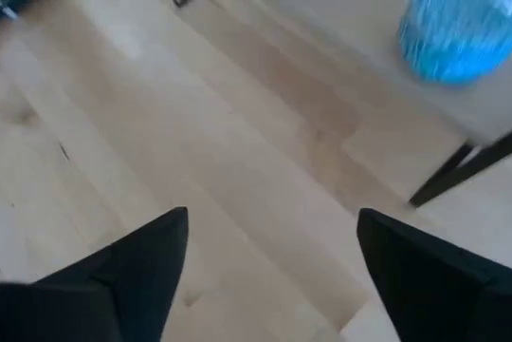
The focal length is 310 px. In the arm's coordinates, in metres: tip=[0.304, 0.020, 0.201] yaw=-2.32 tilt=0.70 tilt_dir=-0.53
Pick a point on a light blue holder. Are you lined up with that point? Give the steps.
Light blue holder: at (463, 38)
Going straight down, the gripper lands at: (296, 256)
Gap right in the picture ≈ 0.096 m
Gap up in the picture ≈ 0.098 m
Picture right, in the arm's axes = (cos(yaw), sin(yaw)) = (cos(-2.32), sin(-2.32)) = (-0.681, -0.732)
Picture up, in the arm's axes = (-sin(yaw), cos(yaw)) = (0.732, -0.681)
Move = gap right * picture right + gap up * picture up = 0.096 * (-0.681, -0.732) + 0.098 * (0.732, -0.681) = (0.006, -0.137) m
New position = tip + move = (0.304, 0.020) + (0.006, -0.137) = (0.310, -0.117) m
Distance to move = sqrt(0.006^2 + (-0.137)^2) = 0.137 m
Lined up (within 0.02 m)? 0.137 >= 0.02, so no
